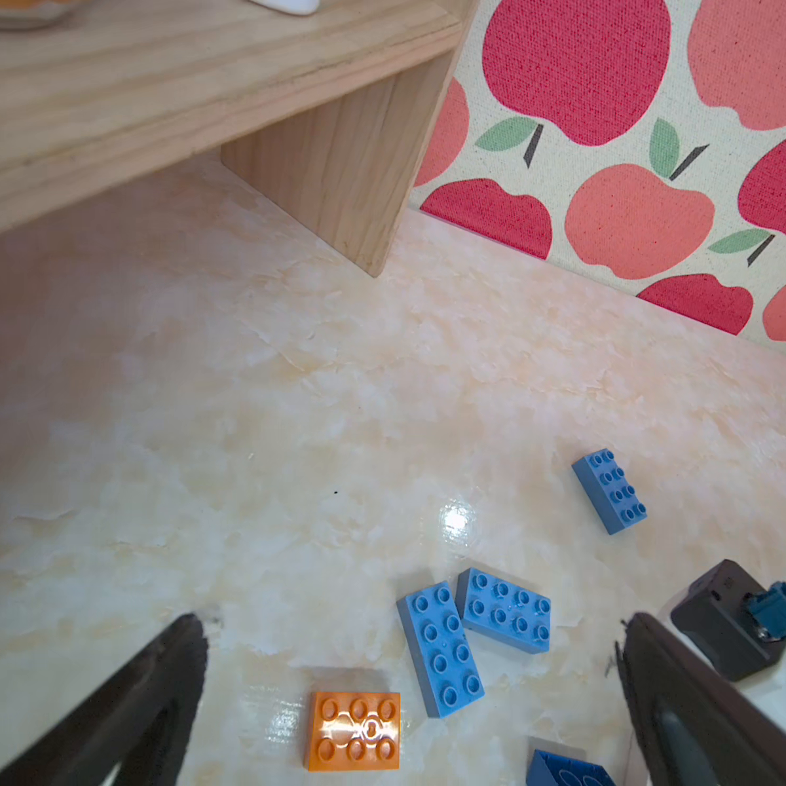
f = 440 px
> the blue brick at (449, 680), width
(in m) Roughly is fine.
0.03 m
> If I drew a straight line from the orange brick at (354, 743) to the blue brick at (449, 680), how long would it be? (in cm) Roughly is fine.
6 cm
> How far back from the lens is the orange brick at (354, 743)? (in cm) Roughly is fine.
23 cm
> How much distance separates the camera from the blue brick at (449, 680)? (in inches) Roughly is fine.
10 in
